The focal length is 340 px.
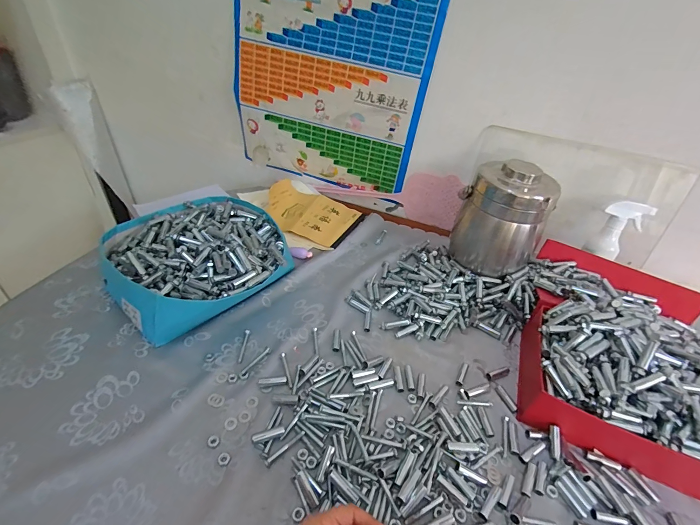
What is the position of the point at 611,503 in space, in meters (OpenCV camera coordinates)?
(0.309, 0.284, 0.400)

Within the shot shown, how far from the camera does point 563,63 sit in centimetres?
62.2

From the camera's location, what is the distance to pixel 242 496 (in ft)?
1.241

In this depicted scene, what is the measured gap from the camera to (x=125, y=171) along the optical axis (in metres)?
1.209

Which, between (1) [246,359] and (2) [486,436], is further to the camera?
(1) [246,359]

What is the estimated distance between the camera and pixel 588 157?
69.2 cm

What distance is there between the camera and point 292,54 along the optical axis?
2.502 ft

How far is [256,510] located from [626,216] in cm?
79.0

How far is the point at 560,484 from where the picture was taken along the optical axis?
0.415 meters

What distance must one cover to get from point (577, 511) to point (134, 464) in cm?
51.8

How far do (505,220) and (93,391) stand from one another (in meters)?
0.704

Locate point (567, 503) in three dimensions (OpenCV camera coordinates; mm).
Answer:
(259, 286, 403)

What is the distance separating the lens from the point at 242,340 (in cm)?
54.0

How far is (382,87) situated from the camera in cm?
73.4

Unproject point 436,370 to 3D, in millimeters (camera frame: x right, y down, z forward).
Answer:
(135, 170, 531)

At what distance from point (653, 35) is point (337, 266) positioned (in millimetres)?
678

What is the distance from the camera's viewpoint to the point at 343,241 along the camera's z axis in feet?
2.517

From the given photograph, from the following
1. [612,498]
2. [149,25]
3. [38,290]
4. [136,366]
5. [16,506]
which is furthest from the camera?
[149,25]

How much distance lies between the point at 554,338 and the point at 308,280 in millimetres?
427

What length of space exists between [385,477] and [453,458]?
90 mm

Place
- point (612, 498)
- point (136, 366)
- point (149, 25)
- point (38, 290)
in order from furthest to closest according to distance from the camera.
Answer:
point (149, 25)
point (38, 290)
point (136, 366)
point (612, 498)

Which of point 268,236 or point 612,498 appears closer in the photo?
point 612,498

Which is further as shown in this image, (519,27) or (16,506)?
(519,27)
